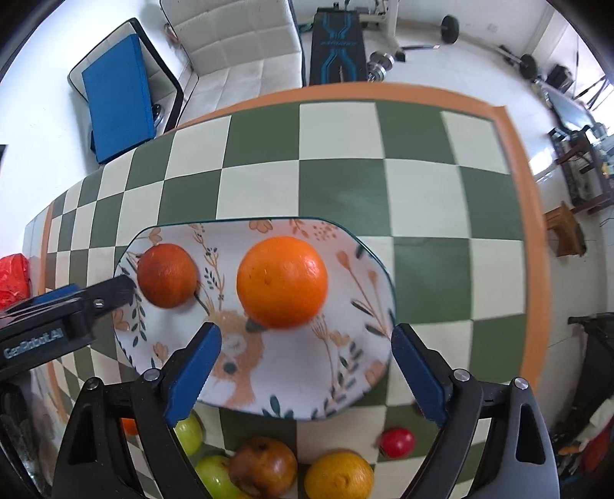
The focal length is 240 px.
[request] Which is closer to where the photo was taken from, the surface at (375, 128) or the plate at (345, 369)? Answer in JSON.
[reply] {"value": "plate at (345, 369)"}
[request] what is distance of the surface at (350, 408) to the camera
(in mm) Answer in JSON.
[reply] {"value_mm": 179}
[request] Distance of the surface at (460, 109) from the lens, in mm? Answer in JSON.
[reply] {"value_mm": 193}
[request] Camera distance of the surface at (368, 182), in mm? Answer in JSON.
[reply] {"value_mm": 199}
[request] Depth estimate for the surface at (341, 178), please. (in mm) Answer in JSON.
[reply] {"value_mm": 203}
